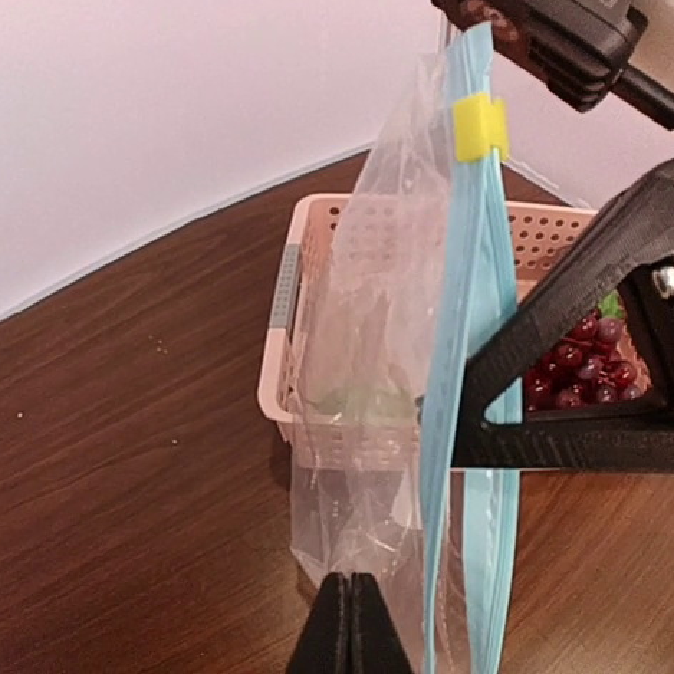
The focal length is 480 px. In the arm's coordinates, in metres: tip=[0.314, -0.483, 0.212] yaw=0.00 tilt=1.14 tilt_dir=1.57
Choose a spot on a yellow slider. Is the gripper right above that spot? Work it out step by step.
Yellow slider: at (479, 127)
Spot straight below the gripper: (353, 656)
Gap right in the image ≈ 0.029 m
Gap up in the image ≈ 0.075 m
Image right, in the arm's axes = (cos(yaw), sin(yaw)) = (cos(0.00), sin(0.00)) = (1.000, 0.000)
Image up, in the arm's axes = (-sin(yaw), cos(yaw)) = (0.000, 1.000)
Move = gap right * image right + gap up * image up = 0.029 * (1.000, 0.000) + 0.075 * (0.000, 1.000) = (0.029, 0.075) m
New position = tip + move = (0.314, -0.483) + (0.029, 0.075) = (0.343, -0.408) m
Distance to move = sqrt(0.029^2 + 0.075^2) = 0.080 m
Lined up (within 0.02 m)? 0.080 >= 0.02, so no
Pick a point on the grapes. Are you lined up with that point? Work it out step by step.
Grapes: at (582, 361)
Spot straight below the gripper: (353, 656)
Gap right in the image ≈ 0.160 m
Gap up in the image ≈ 0.170 m
Image right, in the arm's axes = (cos(yaw), sin(yaw)) = (cos(0.00), sin(0.00)) = (1.000, 0.000)
Image up, in the arm's axes = (-sin(yaw), cos(yaw)) = (0.000, 1.000)
Move = gap right * image right + gap up * image up = 0.160 * (1.000, 0.000) + 0.170 * (0.000, 1.000) = (0.160, 0.170) m
New position = tip + move = (0.314, -0.483) + (0.160, 0.170) = (0.474, -0.313) m
Distance to move = sqrt(0.160^2 + 0.170^2) = 0.233 m
Lined up (within 0.02 m)? 0.233 >= 0.02, so no
